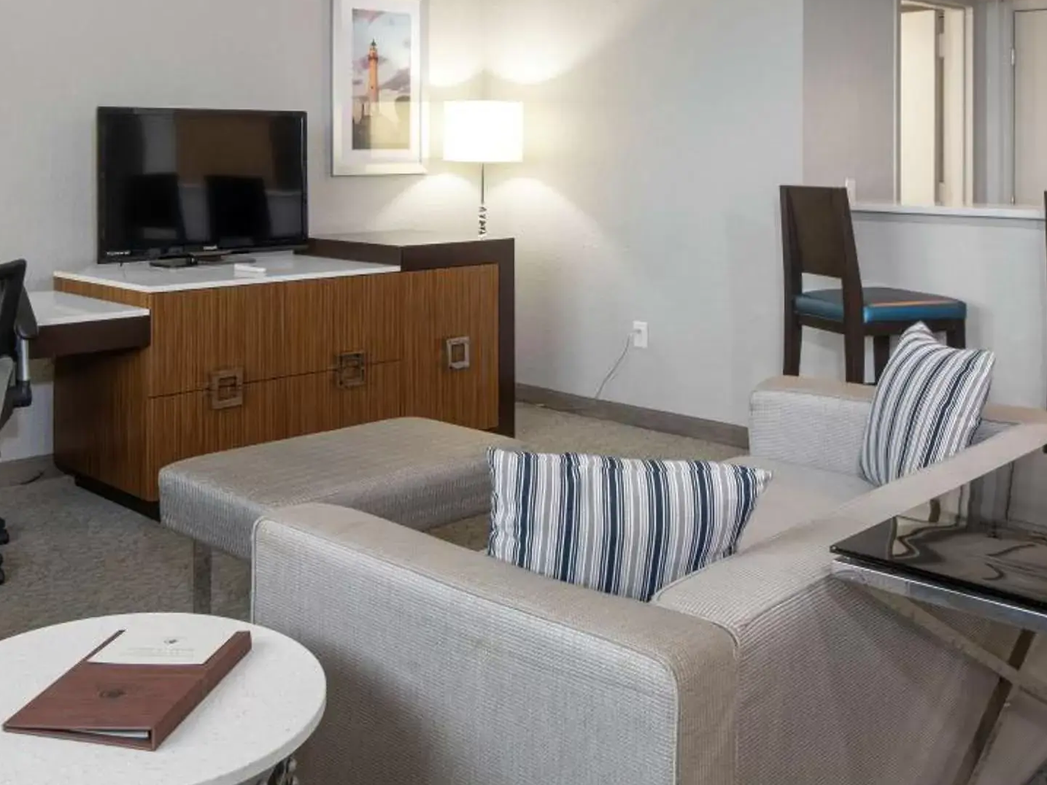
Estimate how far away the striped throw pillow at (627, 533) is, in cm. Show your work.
Edges: (488, 515), (744, 531)
Real size ≈ 34.1 cm
Size in the image = √((744 − 488)² + (531 − 515)²) = 256 px
Focal length ≈ 1340 px
Distance from the camera = focal length × real size ÷ size in the image = 1340 × 34.1 ÷ 256 = 178.5 cm
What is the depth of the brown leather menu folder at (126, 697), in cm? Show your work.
Edges: (3, 727), (251, 635)
Real size ≈ 30.3 cm
Size in the image = √((251 − 3)² + (727 − 635)²) = 265 px
Distance from the camera = focal length × real size ÷ size in the image = 1340 × 30.3 ÷ 265 = 153.2 cm
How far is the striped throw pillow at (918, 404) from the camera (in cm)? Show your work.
Edges: (931, 334), (871, 484)
Real size ≈ 32.8 cm
Size in the image = √((931 − 871)² + (484 − 334)²) = 162 px
Distance from the camera = focal length × real size ÷ size in the image = 1340 × 32.8 ÷ 162 = 271.3 cm
